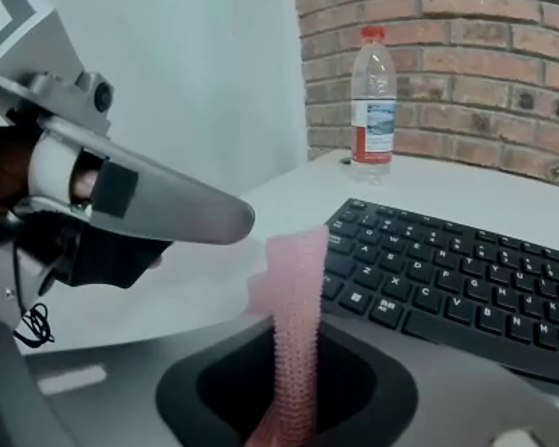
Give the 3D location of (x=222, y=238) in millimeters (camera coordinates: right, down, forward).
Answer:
(-27, 7, 100)

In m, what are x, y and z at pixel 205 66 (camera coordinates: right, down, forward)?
(-0.148, -0.301, 0.338)

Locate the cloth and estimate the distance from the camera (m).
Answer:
(293, 334), 0.078 m

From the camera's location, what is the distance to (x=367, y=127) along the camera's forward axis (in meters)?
0.255

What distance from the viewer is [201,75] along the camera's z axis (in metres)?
0.341

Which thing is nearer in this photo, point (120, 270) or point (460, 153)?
point (120, 270)

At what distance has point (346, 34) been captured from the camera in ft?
1.178

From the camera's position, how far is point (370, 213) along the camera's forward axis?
0.184 meters

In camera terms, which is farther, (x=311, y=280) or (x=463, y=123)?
(x=463, y=123)

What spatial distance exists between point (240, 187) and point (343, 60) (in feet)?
1.276

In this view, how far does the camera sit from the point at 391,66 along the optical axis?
215 mm

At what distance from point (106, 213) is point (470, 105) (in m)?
0.529

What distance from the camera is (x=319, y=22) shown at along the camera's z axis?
379 millimetres

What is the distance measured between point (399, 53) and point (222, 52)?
0.366 metres

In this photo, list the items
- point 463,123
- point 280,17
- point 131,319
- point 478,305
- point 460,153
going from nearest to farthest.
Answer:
point 478,305, point 131,319, point 463,123, point 460,153, point 280,17

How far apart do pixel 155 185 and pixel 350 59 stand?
520 millimetres

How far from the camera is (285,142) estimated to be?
0.536 meters

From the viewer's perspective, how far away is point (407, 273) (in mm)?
120
